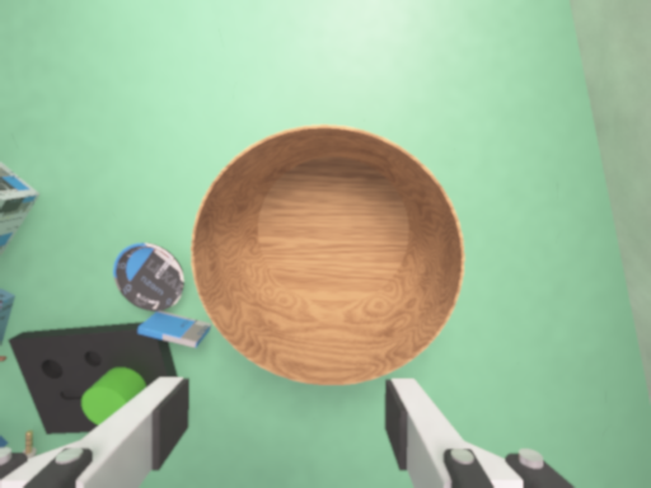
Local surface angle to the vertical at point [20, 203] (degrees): 0
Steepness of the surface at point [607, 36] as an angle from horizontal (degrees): 90
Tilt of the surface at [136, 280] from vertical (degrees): 89
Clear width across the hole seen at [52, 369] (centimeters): 2.2
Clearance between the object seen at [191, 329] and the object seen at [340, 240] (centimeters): 6.8
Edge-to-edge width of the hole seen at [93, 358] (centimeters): 1.7
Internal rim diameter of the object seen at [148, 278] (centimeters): 6.1
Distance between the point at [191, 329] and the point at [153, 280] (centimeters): 5.9
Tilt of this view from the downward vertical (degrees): 16
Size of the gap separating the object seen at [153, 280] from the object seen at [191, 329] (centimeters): 0.5
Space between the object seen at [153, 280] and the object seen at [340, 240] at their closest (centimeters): 6.4
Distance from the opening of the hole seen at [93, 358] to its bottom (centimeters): 0.6
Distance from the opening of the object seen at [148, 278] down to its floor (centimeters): 0.9
